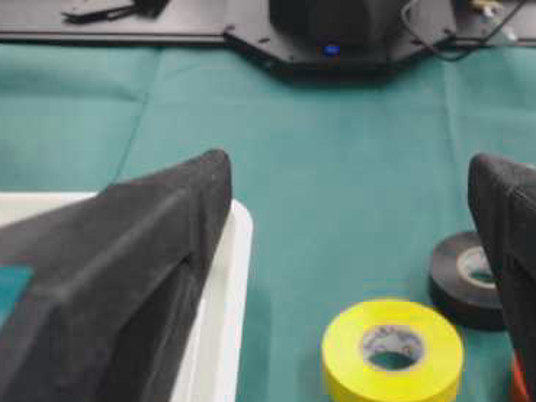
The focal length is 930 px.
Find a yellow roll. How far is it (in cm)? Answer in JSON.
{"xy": [408, 331], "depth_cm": 49.9}
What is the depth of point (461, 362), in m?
0.481
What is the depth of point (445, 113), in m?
0.736
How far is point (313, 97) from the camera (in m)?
0.754
